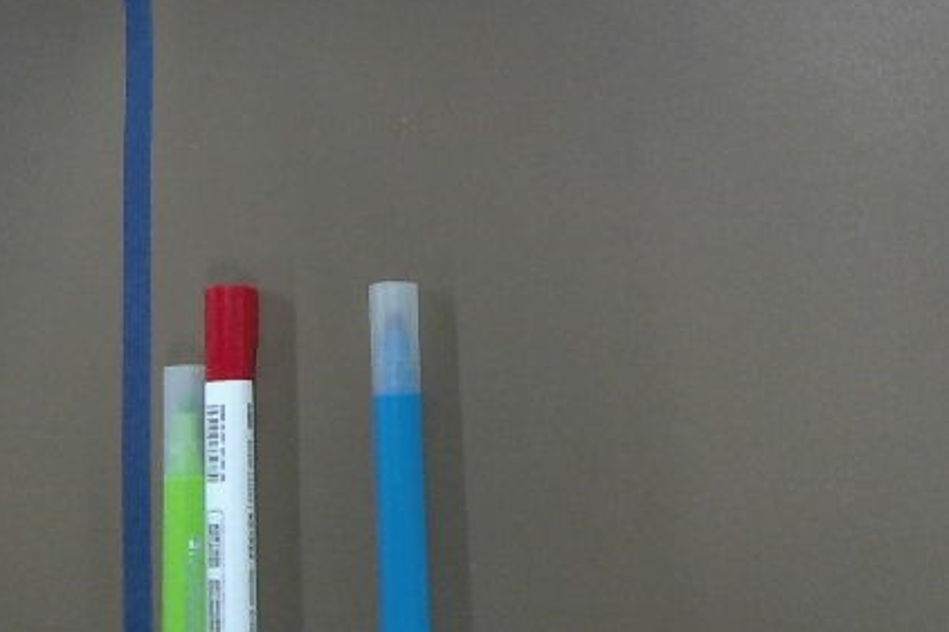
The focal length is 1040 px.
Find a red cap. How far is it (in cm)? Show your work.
Position in the image: (230, 302)
Edge pixels: (231, 286), (231, 378)
Span in the image = 378 − 286 = 92 px
Real span ≈ 3.0 cm
Depth = focal length × real span / span in the image = 1040 × 3.0 / 92 = 33.9 cm
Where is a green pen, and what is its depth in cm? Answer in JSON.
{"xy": [185, 489], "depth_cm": 33.1}
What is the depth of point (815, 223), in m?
0.33
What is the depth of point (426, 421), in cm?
33.3
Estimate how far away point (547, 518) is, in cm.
32.3
